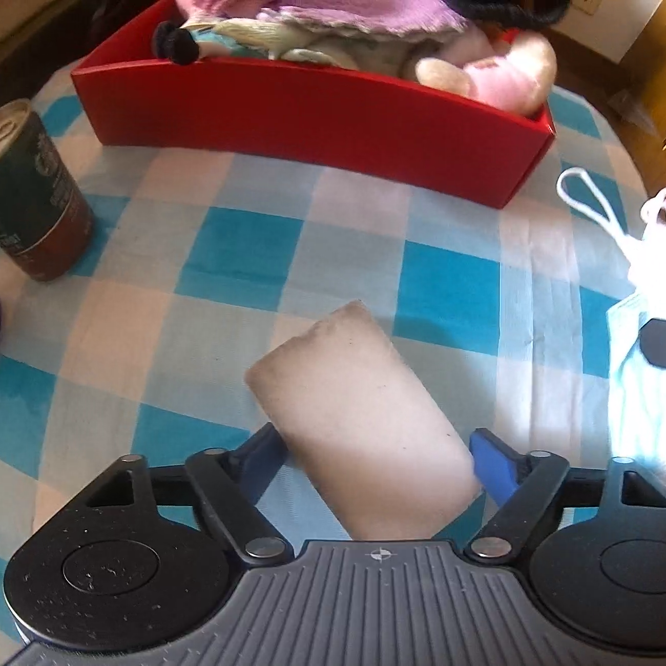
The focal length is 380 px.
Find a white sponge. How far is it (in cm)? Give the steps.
Pixel: (360, 410)
Edge pixels: (307, 475), (426, 390)
Size in the image = √((426 − 307)² + (475 − 390)²) = 146 px
Actual size ≈ 5.5 cm
Distance = focal length × actual size ÷ size in the image = 380 × 5.5 ÷ 146 = 14.3 cm
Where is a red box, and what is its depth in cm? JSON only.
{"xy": [309, 107], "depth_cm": 16.5}
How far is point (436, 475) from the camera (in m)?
0.14
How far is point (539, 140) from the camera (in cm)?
15.9
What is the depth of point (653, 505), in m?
0.07
